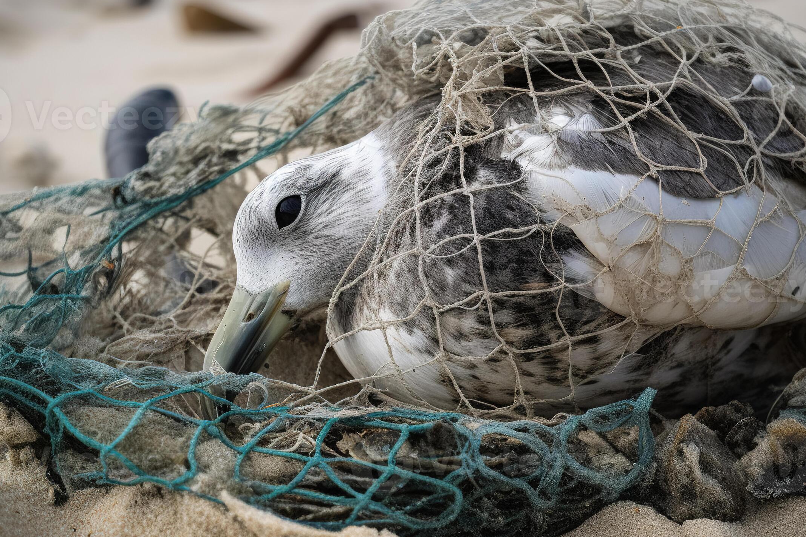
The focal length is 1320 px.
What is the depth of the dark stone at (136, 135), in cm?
87.5
